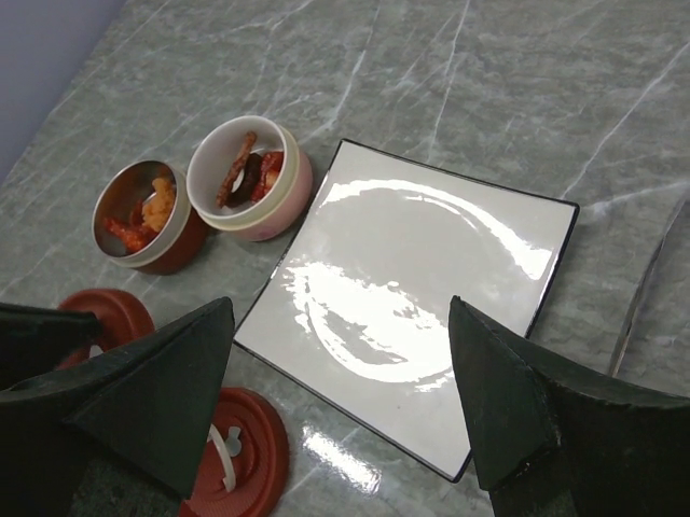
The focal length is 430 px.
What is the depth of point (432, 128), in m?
0.400
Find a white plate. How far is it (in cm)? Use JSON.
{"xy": [431, 248], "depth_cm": 34.7}
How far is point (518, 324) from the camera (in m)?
0.305
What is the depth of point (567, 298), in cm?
31.3
